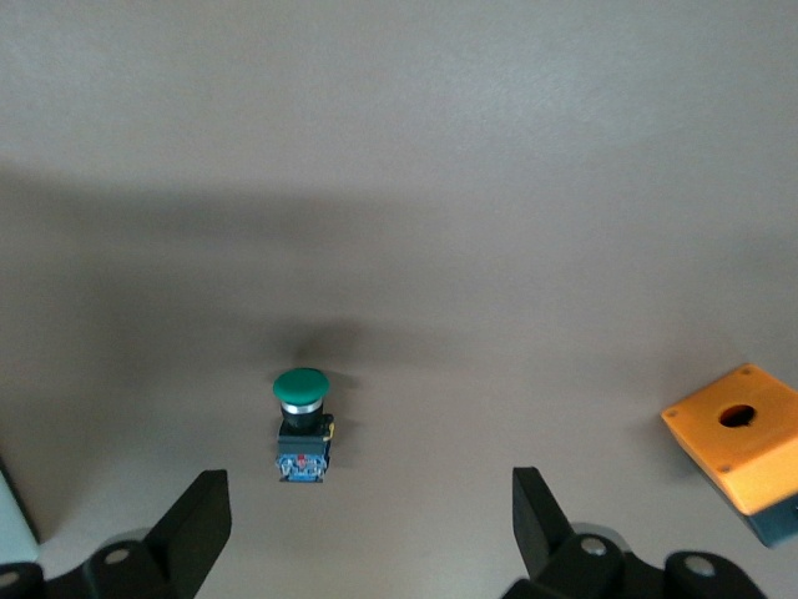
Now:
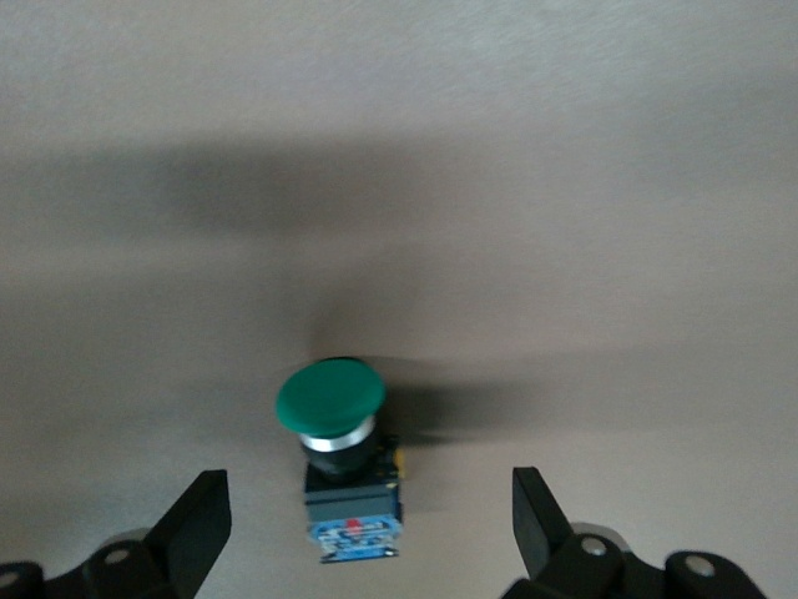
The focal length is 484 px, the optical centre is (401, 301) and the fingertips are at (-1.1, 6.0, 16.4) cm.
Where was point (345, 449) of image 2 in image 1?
[304, 414]
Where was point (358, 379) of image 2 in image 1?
[316, 380]
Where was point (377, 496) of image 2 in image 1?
[316, 443]
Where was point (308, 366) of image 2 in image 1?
[291, 370]
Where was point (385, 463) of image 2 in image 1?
[324, 427]
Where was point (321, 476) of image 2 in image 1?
[288, 427]
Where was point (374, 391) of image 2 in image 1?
[324, 386]
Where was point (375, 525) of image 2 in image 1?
[313, 461]
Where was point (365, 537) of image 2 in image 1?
[307, 467]
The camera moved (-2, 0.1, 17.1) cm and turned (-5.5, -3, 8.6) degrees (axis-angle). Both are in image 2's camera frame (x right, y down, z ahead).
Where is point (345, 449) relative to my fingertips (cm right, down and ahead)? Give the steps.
Match in image 1: (304, 414)
Lens distortion: small
With the camera's turn undone = (304, 414) rotated by (5.5, 3, -8.6) degrees = (346, 376)
Shift in y = 376 - 449 = -73 px
Pixels from centre = 376 - 301 = 75 px
Depth = (focal length * move down - pixels from centre * move ahead) / shift = (484 * 0.1 - 75 * 17.1) / (-73) = (48.4 - 1282.5) / (-73) = -1234.1 / (-73) = 16.9 cm
Right of the camera = (x - centre x) * depth / focal length = (345 - 401) * 16.9 / 484 = -2.0 cm
Down from the camera = (y - centre y) * depth / focal length = (449 - 301) * 16.9 / 484 = 5.2 cm
Offset = (right, down, depth) - fingertips = (-2.0, 5.2, 16.9) - (-1.1, 6.0, 16.4) = (-0.9, -0.8, 0.5) cm
Between the fingers? maybe
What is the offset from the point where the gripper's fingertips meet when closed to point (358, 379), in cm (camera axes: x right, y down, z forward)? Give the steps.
Match in image 1: (316, 380)
Lens distortion: small
With the camera's turn undone = (316, 380) rotated by (5.5, 3, -8.6) degrees = (352, 342)
Shift in y = 342 - 379 = -37 px
Pixels from centre = 342 - 301 = 41 px
Depth = (focal length * move down - pixels from centre * move ahead) / shift = (484 * 0.1 - 41 * 17.1) / (-37) = (48.4 - 701.1) / (-37) = -652.7 / (-37) = 17.6 cm
Right of the camera = (x - centre x) * depth / focal length = (358 - 401) * 17.6 / 484 = -1.6 cm
Down from the camera = (y - centre y) * depth / focal length = (379 - 301) * 17.6 / 484 = 2.8 cm
Offset = (right, down, depth) - fingertips = (-1.6, 2.8, 17.6) - (-1.1, 6.0, 16.4) = (-0.5, -3.2, 1.2) cm
Between the fingers? no
